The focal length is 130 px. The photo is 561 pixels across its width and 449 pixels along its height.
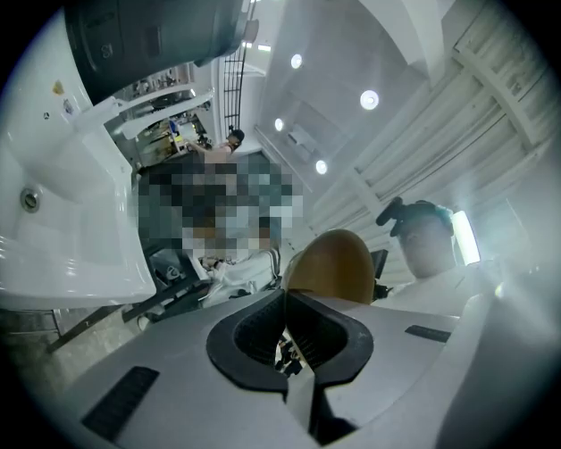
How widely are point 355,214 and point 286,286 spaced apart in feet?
7.79

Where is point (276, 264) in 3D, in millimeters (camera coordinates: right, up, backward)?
(-32, -324, -1066)

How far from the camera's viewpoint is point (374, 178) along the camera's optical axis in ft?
5.12

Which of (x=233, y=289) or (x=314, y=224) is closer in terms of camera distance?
(x=233, y=289)

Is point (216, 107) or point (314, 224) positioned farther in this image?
point (216, 107)

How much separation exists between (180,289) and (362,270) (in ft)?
3.55

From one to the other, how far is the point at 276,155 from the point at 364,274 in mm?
6700

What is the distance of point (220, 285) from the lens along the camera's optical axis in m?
0.87

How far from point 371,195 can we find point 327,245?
78.94 inches

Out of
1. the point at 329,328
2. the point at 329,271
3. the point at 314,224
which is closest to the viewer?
the point at 329,328

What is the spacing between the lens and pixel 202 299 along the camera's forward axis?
79.4 centimetres

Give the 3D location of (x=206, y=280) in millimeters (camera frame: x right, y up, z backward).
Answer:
(-532, -406, -874)

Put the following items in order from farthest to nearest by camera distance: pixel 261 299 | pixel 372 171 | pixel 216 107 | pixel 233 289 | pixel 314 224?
pixel 216 107, pixel 314 224, pixel 372 171, pixel 233 289, pixel 261 299

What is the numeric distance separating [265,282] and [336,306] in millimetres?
989

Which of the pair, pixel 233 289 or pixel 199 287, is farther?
pixel 199 287

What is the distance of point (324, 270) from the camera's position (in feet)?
0.45

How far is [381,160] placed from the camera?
134.8 cm

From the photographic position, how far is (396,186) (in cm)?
136.3

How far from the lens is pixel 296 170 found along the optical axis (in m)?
5.48

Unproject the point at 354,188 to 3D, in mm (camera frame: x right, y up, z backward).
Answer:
(1099, 537, -1851)

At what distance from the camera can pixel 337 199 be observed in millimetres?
2275

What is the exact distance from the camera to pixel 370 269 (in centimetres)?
13.2

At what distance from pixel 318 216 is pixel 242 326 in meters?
3.02
